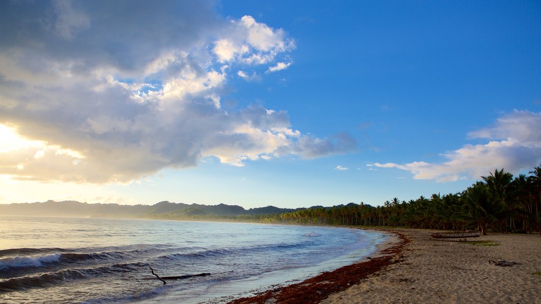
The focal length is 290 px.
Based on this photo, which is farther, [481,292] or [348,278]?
[348,278]

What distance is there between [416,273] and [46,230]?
71.2 m

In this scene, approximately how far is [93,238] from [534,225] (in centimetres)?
7746

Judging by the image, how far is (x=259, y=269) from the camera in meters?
20.5

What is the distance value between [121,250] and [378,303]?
27.1 meters

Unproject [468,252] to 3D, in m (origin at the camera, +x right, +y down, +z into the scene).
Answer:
(16.52, 8.34, 23.80)

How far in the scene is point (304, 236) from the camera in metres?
65.9

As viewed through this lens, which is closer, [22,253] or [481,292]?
[481,292]

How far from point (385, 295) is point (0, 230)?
73.7 meters

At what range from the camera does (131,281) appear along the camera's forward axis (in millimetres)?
16141

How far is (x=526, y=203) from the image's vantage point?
62906 mm

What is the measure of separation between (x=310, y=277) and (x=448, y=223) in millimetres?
80180

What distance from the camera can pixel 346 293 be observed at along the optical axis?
36.6ft

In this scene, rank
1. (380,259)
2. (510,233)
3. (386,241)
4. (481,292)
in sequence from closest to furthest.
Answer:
1. (481,292)
2. (380,259)
3. (386,241)
4. (510,233)

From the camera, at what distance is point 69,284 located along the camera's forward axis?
49.3 feet

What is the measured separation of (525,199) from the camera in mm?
56812

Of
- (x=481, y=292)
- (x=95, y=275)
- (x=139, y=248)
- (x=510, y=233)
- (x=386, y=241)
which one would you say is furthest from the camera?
(x=510, y=233)

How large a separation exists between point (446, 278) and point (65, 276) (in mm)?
19962

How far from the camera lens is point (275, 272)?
64.5 feet

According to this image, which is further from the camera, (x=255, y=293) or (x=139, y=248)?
(x=139, y=248)

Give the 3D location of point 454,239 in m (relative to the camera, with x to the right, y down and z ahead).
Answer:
(26.56, 12.72, 41.34)

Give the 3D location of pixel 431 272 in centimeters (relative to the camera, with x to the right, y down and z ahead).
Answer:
(821, 611, 1453)

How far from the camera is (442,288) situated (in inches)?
416
